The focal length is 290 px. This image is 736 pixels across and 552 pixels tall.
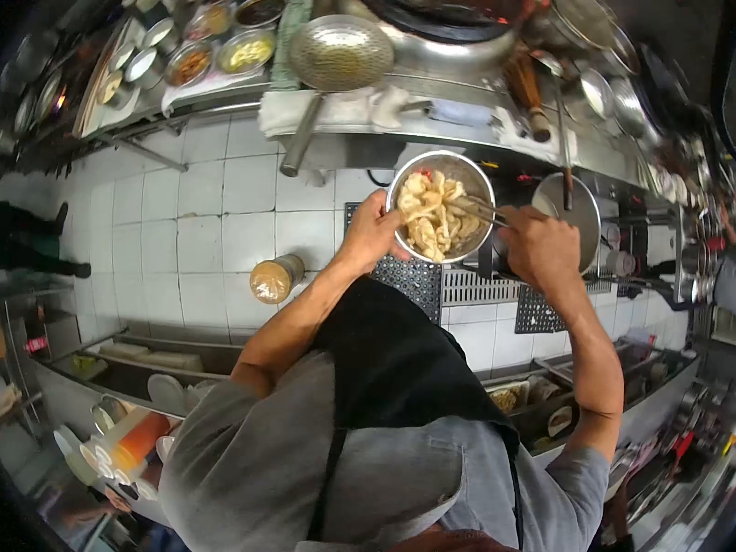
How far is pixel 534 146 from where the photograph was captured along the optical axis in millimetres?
532

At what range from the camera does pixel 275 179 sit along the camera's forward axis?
1.22 meters

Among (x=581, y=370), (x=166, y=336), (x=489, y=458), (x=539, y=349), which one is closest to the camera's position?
(x=489, y=458)

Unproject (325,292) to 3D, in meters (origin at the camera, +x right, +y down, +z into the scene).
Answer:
(-0.056, 0.022, 0.373)

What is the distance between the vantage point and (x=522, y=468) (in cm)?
21.5

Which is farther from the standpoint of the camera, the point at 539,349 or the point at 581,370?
the point at 539,349

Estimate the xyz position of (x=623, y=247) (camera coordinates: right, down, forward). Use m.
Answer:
(1.725, -0.176, 1.327)

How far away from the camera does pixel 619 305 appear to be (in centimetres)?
132.1

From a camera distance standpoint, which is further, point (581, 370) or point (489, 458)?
point (581, 370)

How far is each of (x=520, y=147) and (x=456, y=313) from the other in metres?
0.99

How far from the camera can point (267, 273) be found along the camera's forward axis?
962 millimetres

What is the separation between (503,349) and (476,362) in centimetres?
16.9

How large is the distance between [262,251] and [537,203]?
4.007ft

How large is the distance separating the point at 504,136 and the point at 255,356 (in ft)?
2.13

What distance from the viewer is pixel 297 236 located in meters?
1.29

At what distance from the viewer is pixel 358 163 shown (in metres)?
1.27

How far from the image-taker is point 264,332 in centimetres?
38.0

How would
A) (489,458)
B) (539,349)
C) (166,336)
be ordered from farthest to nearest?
1. (539,349)
2. (166,336)
3. (489,458)

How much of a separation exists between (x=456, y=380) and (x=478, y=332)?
1.20m

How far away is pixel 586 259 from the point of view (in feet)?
3.21

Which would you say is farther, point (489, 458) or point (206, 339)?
point (206, 339)

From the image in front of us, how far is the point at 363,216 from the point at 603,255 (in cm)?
157.9

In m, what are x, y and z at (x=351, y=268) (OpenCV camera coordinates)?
(-0.021, -0.010, 0.371)
